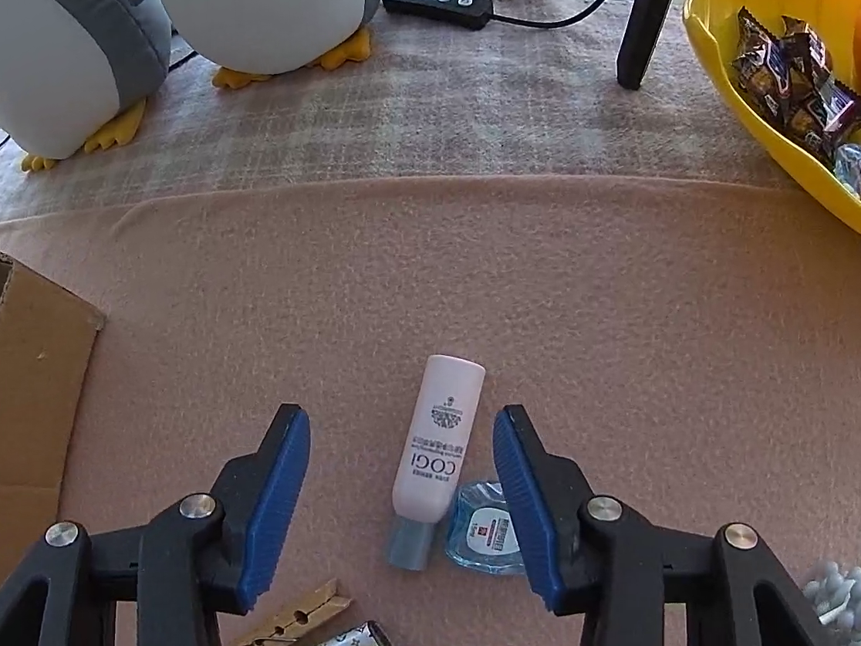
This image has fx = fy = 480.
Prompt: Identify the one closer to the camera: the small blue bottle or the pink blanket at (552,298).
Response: small blue bottle

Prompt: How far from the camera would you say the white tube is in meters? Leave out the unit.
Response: 0.142

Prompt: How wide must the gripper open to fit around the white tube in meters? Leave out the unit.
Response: 0.019

